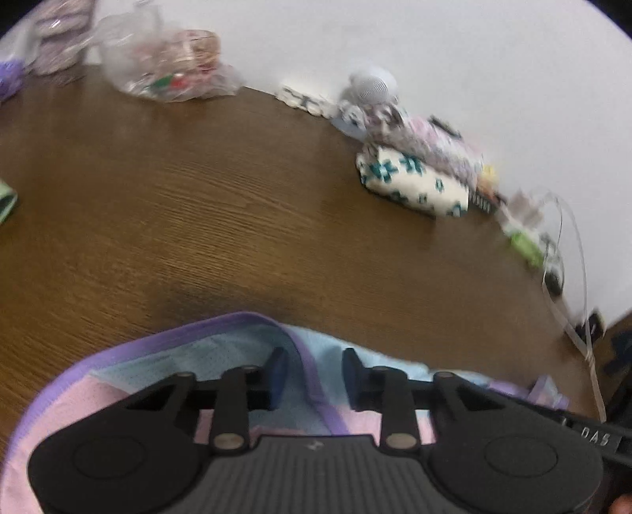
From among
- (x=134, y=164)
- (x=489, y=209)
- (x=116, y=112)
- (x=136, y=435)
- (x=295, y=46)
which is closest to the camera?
(x=136, y=435)

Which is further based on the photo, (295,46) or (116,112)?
(295,46)

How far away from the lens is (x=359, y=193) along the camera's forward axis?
0.327 metres

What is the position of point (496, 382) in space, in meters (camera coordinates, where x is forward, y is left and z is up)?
(0.229, -0.171, -0.094)

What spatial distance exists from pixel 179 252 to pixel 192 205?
51 mm

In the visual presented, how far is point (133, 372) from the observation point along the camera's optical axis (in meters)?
0.126

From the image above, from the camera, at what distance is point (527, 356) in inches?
11.16

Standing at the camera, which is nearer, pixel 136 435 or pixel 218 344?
pixel 136 435

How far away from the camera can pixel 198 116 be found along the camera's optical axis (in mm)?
308

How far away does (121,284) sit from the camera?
153mm

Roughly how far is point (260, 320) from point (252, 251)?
6.2cm

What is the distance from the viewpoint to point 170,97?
0.306 metres

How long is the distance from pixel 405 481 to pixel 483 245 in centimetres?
44.8

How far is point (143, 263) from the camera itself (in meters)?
0.168

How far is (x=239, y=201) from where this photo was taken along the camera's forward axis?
23.9 centimetres

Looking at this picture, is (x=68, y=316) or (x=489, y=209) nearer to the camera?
(x=68, y=316)

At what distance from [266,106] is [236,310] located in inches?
14.75

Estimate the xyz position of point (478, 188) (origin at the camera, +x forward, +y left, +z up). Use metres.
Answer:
(0.483, -0.314, 0.183)

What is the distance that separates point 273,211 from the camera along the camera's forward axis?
9.74 inches

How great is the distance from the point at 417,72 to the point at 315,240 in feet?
1.378

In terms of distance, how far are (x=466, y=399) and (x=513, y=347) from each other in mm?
274

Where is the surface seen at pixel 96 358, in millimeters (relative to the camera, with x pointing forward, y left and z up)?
(120, 116, -40)

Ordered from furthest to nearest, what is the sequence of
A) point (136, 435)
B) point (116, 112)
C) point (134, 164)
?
point (116, 112) > point (134, 164) > point (136, 435)
